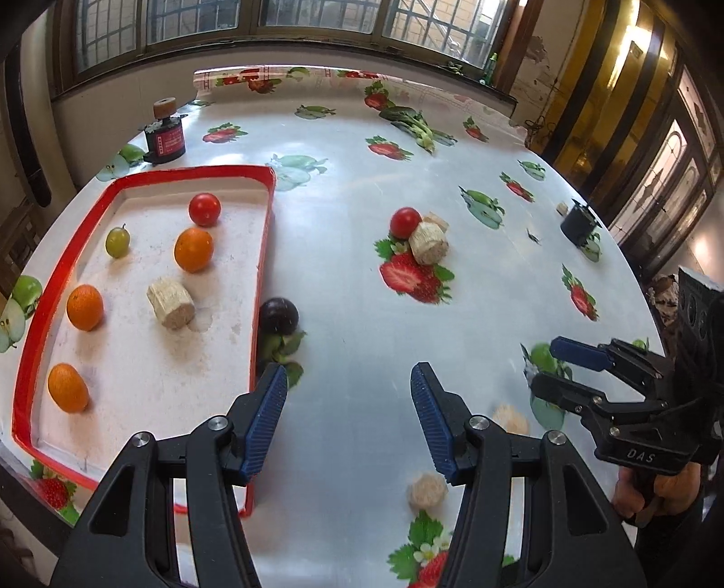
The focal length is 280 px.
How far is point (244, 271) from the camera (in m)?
0.215
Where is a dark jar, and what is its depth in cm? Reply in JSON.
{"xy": [163, 136], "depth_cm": 26.9}
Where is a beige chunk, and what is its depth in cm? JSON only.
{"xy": [171, 303], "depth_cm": 15.8}
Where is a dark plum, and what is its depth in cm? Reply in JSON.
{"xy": [278, 315], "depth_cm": 17.7}
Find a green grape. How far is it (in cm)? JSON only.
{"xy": [118, 242], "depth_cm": 18.7}
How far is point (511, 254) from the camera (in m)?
0.300
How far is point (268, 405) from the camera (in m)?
0.088
